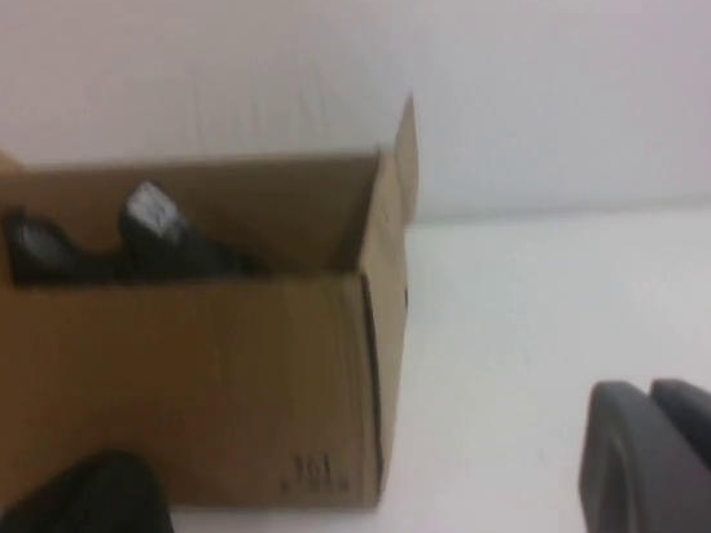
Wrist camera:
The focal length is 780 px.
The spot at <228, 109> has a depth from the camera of 0.545 metres.
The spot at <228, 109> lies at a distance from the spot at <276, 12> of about 0.075 metres.
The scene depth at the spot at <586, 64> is 0.518 metres.
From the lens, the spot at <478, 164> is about 0.554 metres away.
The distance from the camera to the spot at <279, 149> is 0.556 metres.
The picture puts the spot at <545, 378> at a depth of 0.388 metres.
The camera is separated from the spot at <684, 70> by 0.517 metres.
